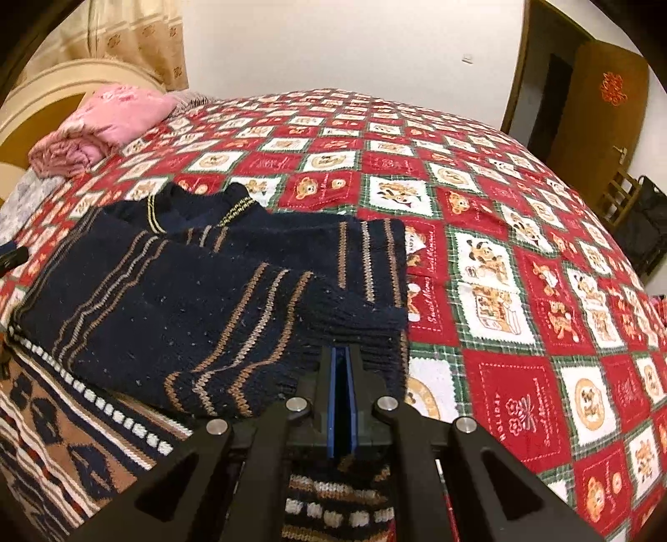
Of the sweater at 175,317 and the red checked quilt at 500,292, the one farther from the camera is the red checked quilt.
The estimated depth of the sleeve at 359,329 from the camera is 144 millimetres.
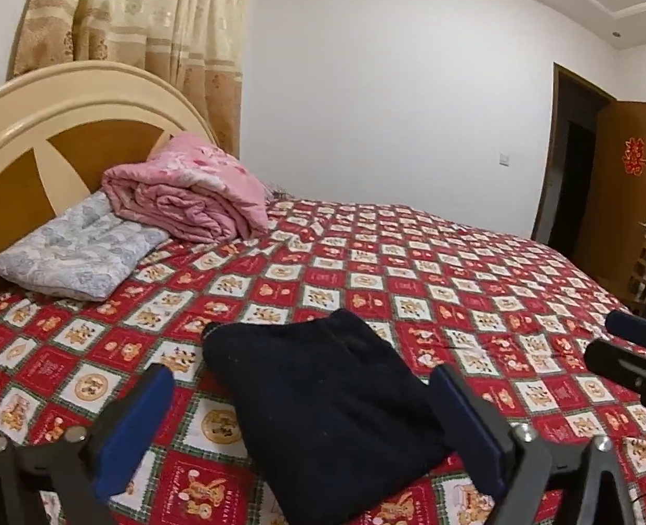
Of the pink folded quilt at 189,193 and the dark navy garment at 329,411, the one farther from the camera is the pink folded quilt.
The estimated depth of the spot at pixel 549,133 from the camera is 2042 millimetres.
